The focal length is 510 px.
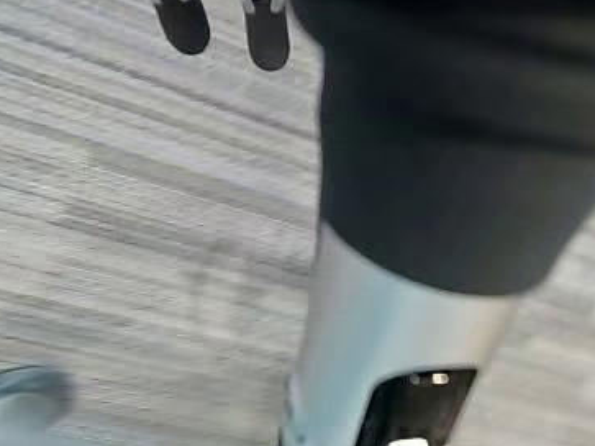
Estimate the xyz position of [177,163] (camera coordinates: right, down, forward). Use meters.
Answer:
(-0.134, -0.067, 0.581)

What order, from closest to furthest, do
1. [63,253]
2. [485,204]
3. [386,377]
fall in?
[485,204] < [386,377] < [63,253]

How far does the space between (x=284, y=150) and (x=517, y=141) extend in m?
0.557

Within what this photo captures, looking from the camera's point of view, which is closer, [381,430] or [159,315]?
[381,430]

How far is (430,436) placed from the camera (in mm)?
101

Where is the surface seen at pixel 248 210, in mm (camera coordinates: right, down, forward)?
(-57, -15, 602)

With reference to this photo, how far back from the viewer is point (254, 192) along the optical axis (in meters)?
0.604

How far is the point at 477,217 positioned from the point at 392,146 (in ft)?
0.050

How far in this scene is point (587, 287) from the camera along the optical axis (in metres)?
0.746

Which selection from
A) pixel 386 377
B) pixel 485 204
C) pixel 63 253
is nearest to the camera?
pixel 485 204

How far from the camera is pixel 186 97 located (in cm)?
58.0

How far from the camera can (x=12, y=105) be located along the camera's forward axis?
0.538 meters

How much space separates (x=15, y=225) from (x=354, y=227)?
554 mm

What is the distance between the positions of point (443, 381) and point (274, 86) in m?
0.552

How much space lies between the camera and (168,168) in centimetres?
57.8

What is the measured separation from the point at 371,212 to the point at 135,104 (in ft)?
1.777

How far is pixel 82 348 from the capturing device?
1.843 feet

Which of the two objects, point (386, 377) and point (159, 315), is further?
point (159, 315)

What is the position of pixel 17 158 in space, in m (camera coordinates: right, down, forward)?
(-0.287, -0.067, 0.542)

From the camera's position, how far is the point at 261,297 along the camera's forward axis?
1.999 feet

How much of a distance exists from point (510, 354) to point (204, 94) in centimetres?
54.0

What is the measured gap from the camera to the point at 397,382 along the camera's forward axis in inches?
3.61
